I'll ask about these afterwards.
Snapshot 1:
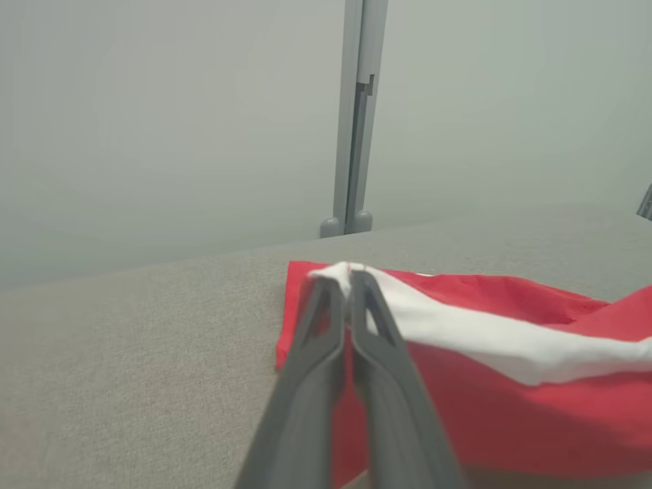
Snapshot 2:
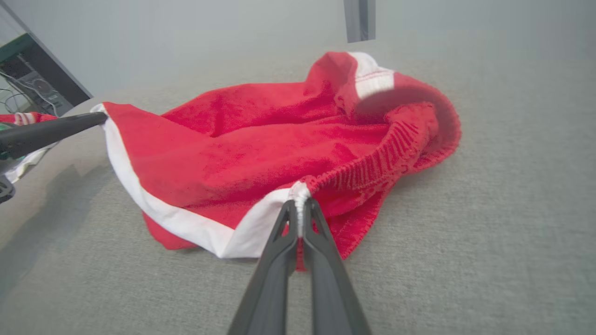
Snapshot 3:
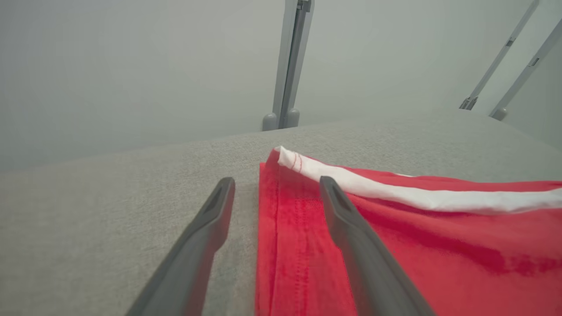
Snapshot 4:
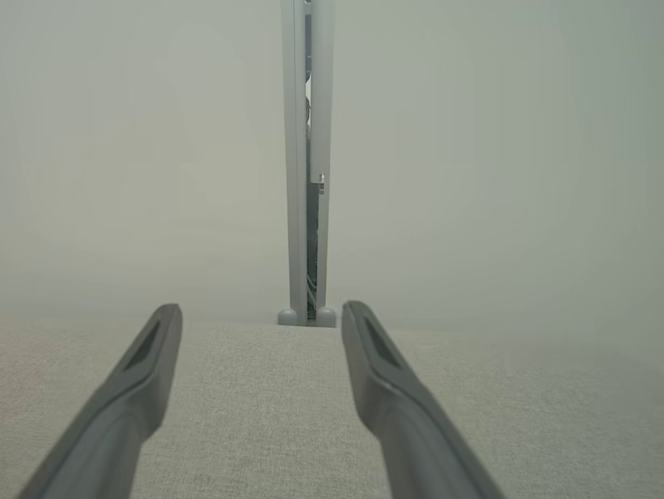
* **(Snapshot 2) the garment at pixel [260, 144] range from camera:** 6 inches
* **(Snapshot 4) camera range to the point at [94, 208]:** 27 inches
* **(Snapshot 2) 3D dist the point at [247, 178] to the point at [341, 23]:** 23 inches
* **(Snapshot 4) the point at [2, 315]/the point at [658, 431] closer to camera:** the point at [658, 431]
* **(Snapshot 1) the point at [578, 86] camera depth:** 33 inches
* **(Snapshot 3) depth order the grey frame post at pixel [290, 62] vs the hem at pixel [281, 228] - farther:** the grey frame post
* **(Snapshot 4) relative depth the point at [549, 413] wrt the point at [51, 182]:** -12 inches
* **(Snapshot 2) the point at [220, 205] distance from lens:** 6 inches
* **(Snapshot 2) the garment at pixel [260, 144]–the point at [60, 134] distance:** 8 inches
